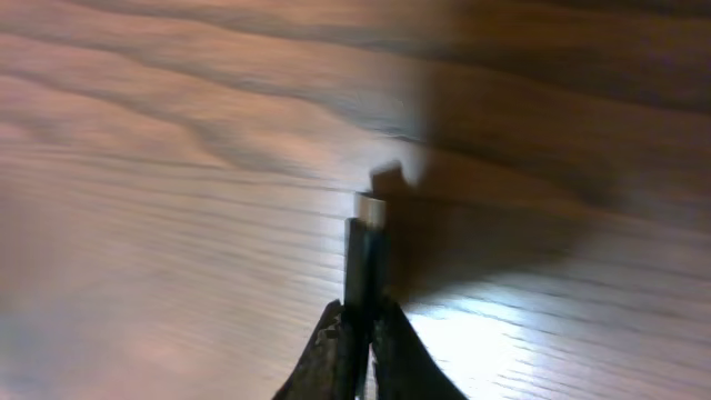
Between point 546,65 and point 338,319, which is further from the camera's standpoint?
point 338,319

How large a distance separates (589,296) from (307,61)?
81 mm

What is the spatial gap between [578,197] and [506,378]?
55 millimetres

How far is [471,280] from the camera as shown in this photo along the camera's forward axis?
8.8 centimetres

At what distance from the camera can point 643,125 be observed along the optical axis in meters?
0.062

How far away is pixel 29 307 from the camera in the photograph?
0.660ft

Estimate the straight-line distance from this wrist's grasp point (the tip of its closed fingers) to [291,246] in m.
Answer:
0.029

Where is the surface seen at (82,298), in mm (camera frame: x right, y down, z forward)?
(-130, 48, 172)

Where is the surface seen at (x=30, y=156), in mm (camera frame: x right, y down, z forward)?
(-124, -16, 137)

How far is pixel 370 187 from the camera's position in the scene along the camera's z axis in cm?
8.8

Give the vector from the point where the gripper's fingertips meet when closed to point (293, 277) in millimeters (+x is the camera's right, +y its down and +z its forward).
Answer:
(-18, -11, 16)

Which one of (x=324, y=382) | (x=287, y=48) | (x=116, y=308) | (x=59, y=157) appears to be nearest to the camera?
(x=324, y=382)

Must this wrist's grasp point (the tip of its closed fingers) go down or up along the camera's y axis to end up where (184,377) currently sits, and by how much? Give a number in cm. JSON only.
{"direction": "down", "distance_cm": 4.8}

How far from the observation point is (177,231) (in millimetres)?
123

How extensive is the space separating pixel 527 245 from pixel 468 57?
4.2cm

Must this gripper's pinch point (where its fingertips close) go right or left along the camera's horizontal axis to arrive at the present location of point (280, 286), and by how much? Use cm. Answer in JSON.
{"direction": "left", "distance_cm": 2.3}

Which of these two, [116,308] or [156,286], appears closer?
[156,286]

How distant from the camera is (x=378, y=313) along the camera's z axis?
3.44 inches

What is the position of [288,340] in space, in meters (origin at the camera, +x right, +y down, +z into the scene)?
(-0.022, 0.049, 0.125)

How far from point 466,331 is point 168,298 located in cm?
11.4

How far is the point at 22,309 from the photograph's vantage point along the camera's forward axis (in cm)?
20.5

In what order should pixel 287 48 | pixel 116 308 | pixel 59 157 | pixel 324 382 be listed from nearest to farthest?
pixel 324 382
pixel 287 48
pixel 59 157
pixel 116 308

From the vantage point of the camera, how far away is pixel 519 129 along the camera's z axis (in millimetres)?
70

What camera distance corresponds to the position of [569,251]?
3.00 inches

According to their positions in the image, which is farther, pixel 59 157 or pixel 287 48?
pixel 59 157

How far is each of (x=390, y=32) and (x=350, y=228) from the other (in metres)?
0.047

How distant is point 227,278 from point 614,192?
0.367 ft
